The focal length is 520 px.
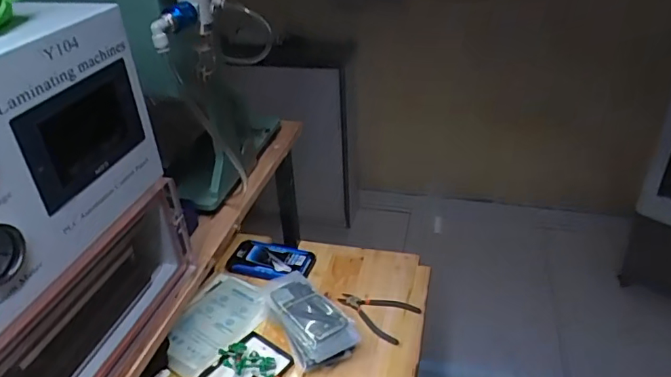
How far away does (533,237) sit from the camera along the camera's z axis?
1.902m

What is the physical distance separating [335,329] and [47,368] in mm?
469

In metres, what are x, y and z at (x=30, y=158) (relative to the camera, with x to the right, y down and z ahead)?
(-0.228, -0.023, 0.386)

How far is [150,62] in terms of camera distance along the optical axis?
0.501 m

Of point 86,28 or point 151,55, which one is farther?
point 151,55

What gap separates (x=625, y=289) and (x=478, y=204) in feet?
1.813

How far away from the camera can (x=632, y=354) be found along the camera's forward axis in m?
1.626

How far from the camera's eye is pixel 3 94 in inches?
14.07

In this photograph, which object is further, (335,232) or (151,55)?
(335,232)

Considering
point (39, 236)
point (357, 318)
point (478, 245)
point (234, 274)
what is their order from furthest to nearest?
point (478, 245) > point (234, 274) > point (357, 318) > point (39, 236)

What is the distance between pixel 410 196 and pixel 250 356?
1276 millimetres

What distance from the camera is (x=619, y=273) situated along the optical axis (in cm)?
168.7

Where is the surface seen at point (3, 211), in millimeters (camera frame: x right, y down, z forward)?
(-237, 16, 369)

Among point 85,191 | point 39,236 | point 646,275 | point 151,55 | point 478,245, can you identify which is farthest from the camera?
point 478,245

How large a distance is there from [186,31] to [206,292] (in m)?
0.609

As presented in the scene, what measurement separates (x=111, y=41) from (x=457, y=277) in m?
1.890

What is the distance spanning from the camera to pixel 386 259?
1047 mm

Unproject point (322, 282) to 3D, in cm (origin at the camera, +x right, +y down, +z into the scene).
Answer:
(-2.6, 18.6, 102.2)

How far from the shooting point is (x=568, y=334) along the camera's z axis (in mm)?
1777

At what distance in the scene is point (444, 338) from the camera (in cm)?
223.8

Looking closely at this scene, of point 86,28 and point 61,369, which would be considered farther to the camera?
point 61,369

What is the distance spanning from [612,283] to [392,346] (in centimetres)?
115.9

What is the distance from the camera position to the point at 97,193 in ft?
1.509
